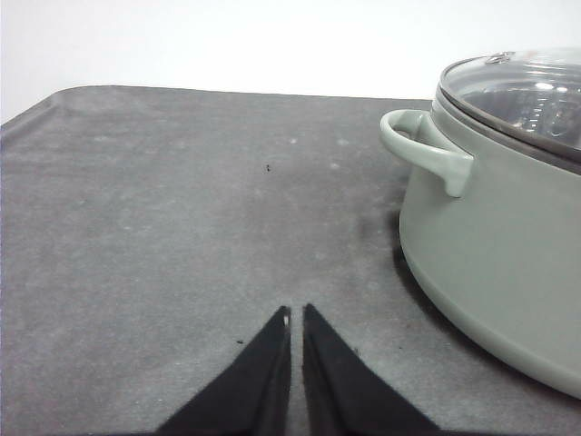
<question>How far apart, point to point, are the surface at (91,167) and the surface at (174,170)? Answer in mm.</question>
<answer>89 mm.</answer>
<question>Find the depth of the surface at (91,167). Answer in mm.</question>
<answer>450 mm.</answer>
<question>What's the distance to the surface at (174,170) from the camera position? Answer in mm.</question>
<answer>454 mm.</answer>
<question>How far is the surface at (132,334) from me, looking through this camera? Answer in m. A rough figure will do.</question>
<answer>0.26 m.</answer>
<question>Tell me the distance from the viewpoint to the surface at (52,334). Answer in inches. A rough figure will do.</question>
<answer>10 in.</answer>
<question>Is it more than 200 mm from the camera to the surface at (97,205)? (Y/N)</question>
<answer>Y.</answer>
